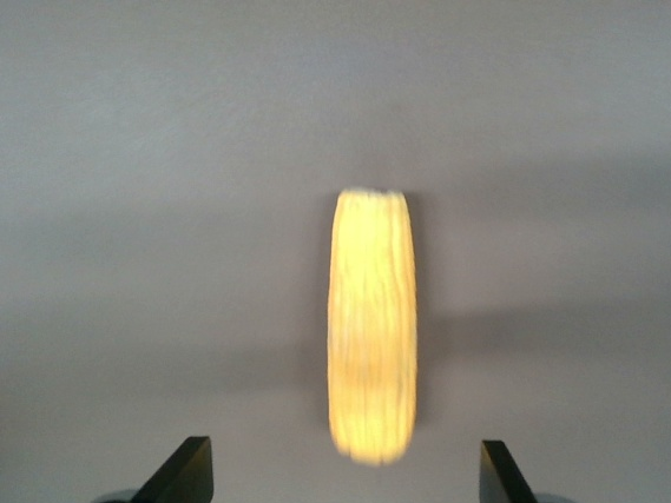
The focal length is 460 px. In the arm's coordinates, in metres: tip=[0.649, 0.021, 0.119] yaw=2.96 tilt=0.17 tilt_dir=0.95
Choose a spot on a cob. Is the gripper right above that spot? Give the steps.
Cob: pixel (374, 324)
Where the gripper would land: (369, 356)
Gap right in the image ≈ 0.003 m
Gap up in the image ≈ 0.018 m
Image right, in the arm's axes = (cos(yaw), sin(yaw)) = (cos(2.96), sin(2.96)) = (-0.984, 0.181)
Image up, in the arm's axes = (-sin(yaw), cos(yaw)) = (-0.181, -0.984)
Move = gap right × image right + gap up × image up = 0.003 × (-0.984, 0.181) + 0.018 × (-0.181, -0.984) = (-0.006, -0.017) m
New position = tip + move = (0.649, 0.021) + (-0.006, -0.017) = (0.643, 0.004) m
Distance to move = √((-0.006)² + (-0.017)²) = 0.018 m
Lined up (within 0.02 m)? 0.018 < 0.02, so yes
